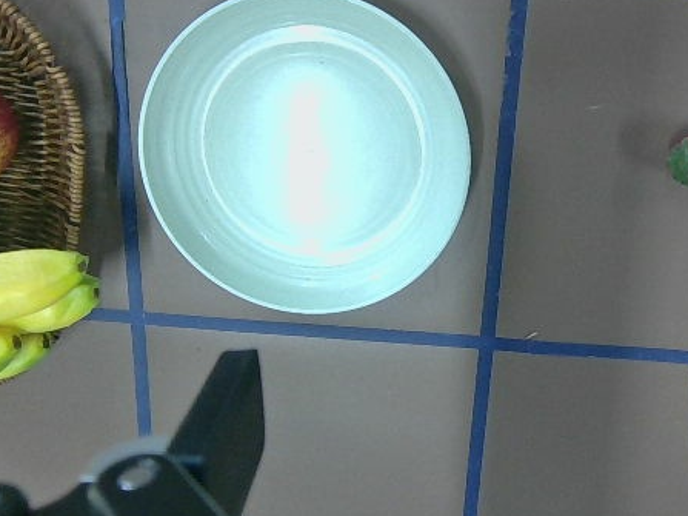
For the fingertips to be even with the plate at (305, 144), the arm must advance 28.5 centimeters.
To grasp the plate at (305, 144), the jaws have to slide left.
